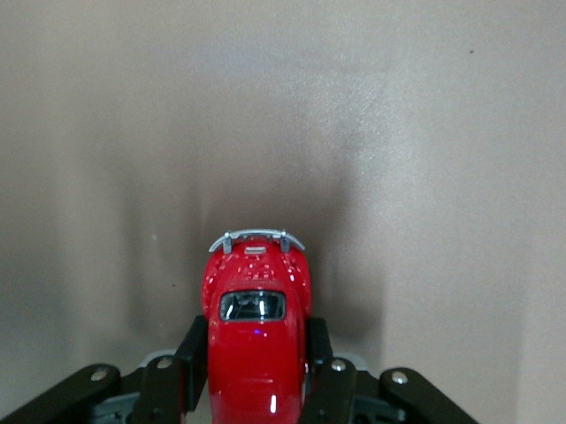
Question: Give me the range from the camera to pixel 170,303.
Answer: 16.1 centimeters

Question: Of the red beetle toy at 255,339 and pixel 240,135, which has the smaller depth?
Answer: the red beetle toy at 255,339

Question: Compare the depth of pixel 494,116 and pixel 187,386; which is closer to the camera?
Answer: pixel 187,386

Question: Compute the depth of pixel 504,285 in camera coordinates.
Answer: 15.8 centimeters

